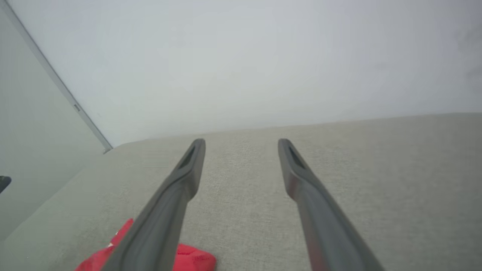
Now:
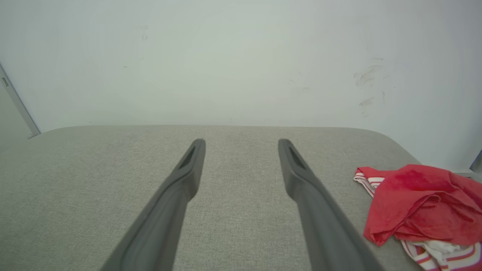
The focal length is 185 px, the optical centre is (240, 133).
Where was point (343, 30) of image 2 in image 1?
out of view
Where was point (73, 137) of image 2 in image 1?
[131, 155]
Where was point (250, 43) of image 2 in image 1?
[296, 22]
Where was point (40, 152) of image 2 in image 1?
[104, 174]
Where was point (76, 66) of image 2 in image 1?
[128, 84]
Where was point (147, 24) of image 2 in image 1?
[181, 29]
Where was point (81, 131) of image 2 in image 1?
[138, 148]
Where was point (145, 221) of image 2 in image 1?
on the gripper
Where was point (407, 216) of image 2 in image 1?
out of view
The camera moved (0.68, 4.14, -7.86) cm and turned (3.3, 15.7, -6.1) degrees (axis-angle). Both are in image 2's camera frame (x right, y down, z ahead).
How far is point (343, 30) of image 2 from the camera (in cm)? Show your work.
Match in image 1: out of view, so can't triangulate
Depth by eye ≈ 53.3 cm
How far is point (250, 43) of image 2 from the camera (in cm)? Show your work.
Match in image 1: (296, 22)
Lens distortion: small
Without the rotation = (296, 22) rotated by (-3.3, -15.7, 6.1) degrees = (253, 44)
Shift in x = 253 - 250 = 3 px, too small to triangulate
Depth by eye ≈ 58.3 cm
